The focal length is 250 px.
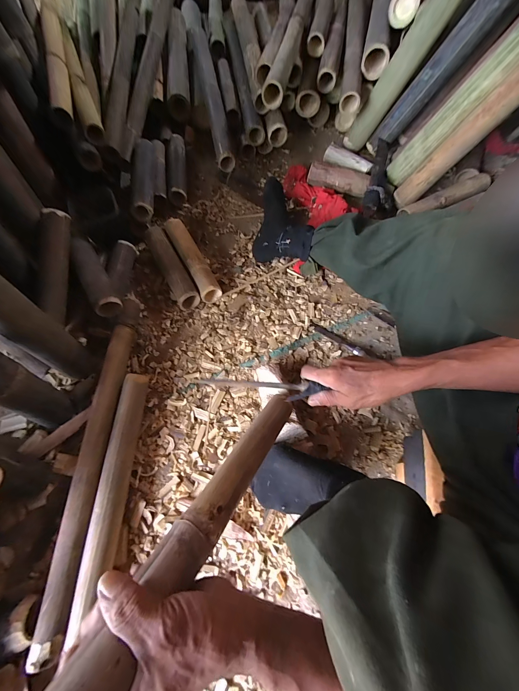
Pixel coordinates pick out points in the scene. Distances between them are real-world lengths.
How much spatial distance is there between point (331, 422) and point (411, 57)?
2.973ft

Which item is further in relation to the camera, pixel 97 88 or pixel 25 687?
pixel 97 88

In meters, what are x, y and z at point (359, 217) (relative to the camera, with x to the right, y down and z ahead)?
(0.221, -0.282, 0.562)

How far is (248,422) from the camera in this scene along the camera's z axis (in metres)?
0.564

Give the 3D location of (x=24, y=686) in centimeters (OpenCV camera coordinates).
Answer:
(-38.1, 55.3, 41.3)

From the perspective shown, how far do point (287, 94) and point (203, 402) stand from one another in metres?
0.946

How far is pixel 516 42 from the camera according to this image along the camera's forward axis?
1.639 feet

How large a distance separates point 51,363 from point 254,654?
0.578m

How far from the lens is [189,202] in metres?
0.787

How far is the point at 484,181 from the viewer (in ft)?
2.298

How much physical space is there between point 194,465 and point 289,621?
338 mm

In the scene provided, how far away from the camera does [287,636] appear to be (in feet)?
0.740

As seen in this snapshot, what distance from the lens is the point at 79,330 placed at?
592 millimetres

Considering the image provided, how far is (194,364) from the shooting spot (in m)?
0.617

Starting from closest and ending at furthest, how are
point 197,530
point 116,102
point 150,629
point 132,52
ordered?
point 150,629 → point 197,530 → point 116,102 → point 132,52

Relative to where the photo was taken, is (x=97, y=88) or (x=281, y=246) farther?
(x=97, y=88)

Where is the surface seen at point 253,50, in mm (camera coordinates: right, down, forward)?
(-18, -927, 799)

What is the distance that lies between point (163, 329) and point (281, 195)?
513mm

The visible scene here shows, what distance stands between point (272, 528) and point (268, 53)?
125.8 cm

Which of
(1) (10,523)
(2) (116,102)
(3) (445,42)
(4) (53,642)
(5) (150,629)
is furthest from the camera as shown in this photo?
(2) (116,102)

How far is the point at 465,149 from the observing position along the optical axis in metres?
0.600

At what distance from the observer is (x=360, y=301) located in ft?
2.179

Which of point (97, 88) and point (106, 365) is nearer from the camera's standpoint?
point (106, 365)
